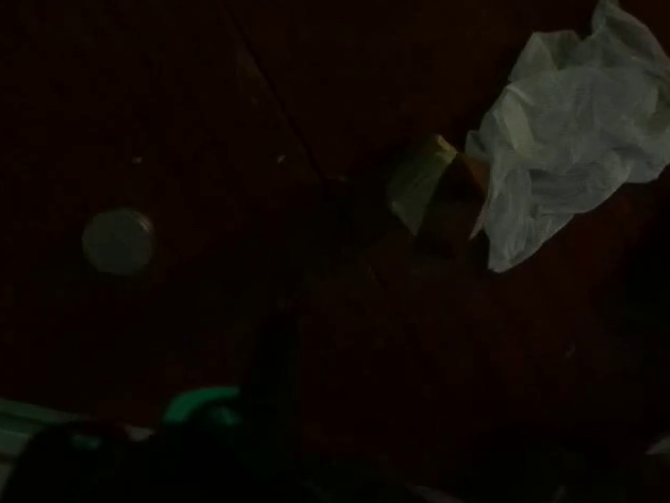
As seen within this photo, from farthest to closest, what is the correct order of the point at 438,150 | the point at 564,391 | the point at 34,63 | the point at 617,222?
the point at 564,391
the point at 617,222
the point at 34,63
the point at 438,150

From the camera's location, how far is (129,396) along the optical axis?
1.729ft

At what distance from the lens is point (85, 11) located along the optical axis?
459 millimetres

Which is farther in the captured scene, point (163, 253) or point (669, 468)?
point (669, 468)

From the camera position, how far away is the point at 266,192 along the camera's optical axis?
48.9 centimetres

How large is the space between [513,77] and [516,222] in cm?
8.9

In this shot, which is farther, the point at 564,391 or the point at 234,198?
the point at 564,391

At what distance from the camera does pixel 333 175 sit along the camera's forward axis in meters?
0.487

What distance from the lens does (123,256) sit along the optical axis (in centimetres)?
49.3

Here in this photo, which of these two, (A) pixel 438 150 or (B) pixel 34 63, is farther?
(B) pixel 34 63

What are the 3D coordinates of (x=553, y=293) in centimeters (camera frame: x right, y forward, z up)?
(14.5, 51.2, -2.8)

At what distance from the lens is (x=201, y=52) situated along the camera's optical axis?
1.529 ft

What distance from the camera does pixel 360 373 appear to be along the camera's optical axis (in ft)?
1.723

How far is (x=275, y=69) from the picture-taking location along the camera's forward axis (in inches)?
18.47

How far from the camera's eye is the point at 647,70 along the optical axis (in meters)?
0.465

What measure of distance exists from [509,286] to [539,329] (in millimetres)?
38

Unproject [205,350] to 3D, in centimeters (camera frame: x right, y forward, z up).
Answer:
(-8.5, 51.9, -6.5)

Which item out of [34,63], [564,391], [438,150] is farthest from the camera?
[564,391]

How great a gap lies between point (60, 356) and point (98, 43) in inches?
7.98

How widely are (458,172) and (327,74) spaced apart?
0.142 meters

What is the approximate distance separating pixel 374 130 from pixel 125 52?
15.4cm

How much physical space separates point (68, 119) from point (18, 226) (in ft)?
0.248

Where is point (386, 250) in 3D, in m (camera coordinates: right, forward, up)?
(0.033, 0.502, 0.000)
